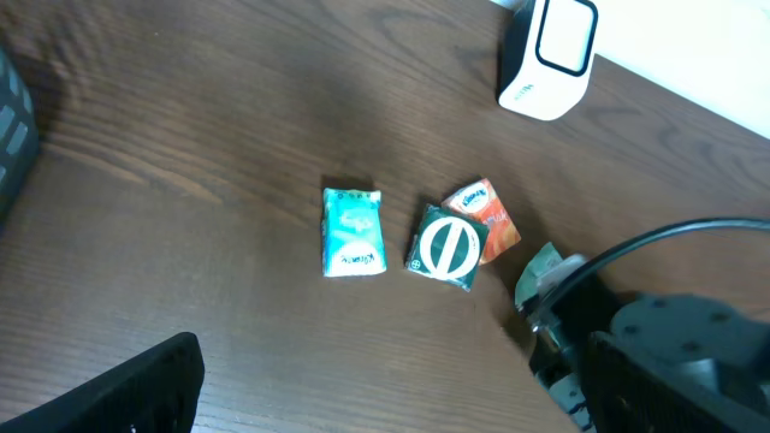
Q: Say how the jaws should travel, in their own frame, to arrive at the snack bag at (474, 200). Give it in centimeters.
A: 8.6 right, 8.4 down, 28.7 forward
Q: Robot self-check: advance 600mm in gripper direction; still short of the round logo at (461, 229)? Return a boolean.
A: False
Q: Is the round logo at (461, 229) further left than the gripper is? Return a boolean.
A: False
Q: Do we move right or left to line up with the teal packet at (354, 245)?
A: left
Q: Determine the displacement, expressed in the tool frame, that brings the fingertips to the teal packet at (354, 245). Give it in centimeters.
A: 2.9 left, 9.5 down, 21.5 forward
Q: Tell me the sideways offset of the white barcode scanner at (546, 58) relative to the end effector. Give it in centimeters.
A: 16.9 right
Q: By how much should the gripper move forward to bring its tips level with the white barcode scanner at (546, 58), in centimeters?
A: 37.8
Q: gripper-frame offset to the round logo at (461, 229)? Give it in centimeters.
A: 6.7 right, 9.6 down, 24.8 forward
